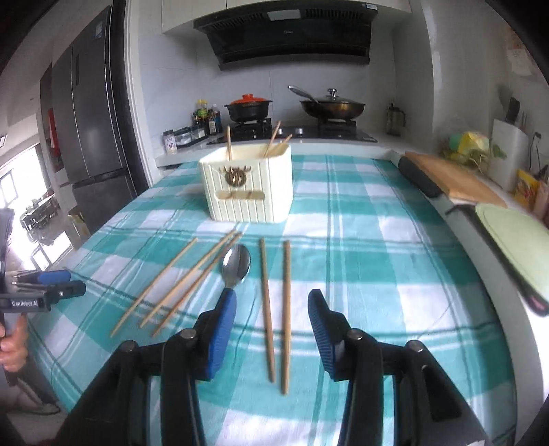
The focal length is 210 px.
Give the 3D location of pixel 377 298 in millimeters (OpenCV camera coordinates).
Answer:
(136, 78, 237)

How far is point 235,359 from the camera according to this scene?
0.19 metres

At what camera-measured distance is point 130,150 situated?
785 mm

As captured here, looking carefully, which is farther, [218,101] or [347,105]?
[218,101]

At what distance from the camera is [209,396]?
157 mm

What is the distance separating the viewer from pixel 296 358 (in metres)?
0.19

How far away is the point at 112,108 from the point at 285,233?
1.05 metres

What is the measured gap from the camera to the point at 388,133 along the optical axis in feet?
3.25

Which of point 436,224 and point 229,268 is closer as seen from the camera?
point 229,268

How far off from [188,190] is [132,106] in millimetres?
577

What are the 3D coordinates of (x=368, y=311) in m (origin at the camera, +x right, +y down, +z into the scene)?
(0.117, 0.089, 0.224)

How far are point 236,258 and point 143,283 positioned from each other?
0.16 meters

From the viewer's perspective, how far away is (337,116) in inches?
31.46

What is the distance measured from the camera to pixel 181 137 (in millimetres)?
913

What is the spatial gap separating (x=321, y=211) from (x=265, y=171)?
150 mm

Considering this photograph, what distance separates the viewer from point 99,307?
245mm

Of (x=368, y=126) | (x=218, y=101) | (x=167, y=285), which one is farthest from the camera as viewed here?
(x=218, y=101)
